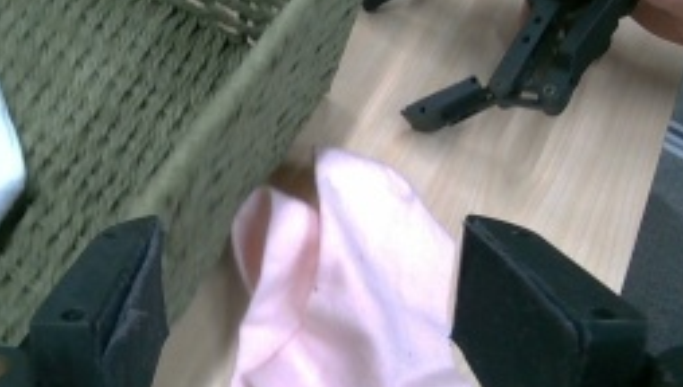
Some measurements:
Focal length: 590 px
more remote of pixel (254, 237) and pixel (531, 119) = Pixel (531, 119)
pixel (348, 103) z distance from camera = 31.2cm
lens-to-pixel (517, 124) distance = 33.7cm
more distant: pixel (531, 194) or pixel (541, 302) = Pixel (531, 194)
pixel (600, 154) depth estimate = 34.5cm
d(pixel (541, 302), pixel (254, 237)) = 16.5cm
